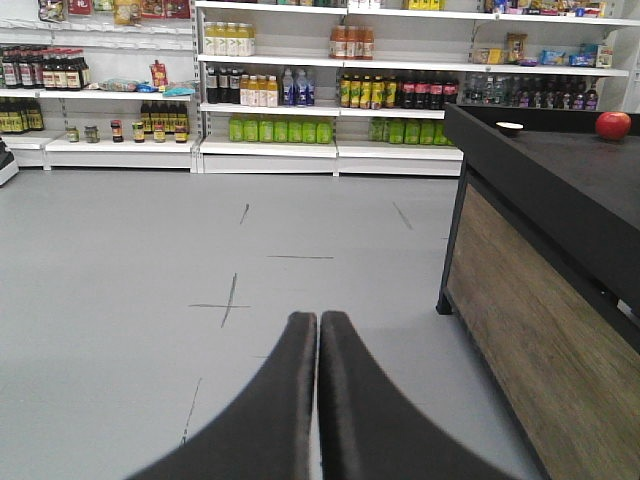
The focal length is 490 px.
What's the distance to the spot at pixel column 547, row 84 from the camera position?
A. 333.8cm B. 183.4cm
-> A
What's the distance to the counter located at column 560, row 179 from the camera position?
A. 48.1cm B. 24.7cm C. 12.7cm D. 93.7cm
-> D
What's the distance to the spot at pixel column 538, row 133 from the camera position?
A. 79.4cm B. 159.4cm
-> B
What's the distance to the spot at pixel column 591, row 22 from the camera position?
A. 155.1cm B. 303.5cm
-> B
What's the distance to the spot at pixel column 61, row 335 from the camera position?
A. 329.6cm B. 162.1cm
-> B
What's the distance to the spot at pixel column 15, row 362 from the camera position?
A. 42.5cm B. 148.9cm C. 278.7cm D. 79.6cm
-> B
